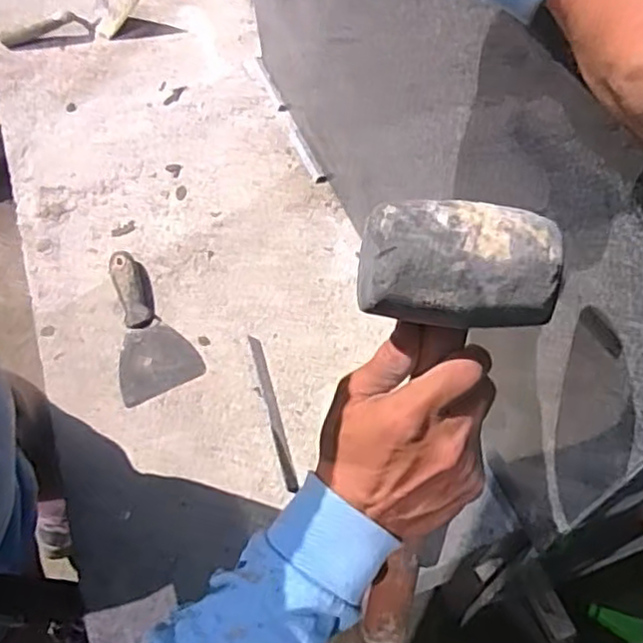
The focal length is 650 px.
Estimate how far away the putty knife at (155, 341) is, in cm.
78.5
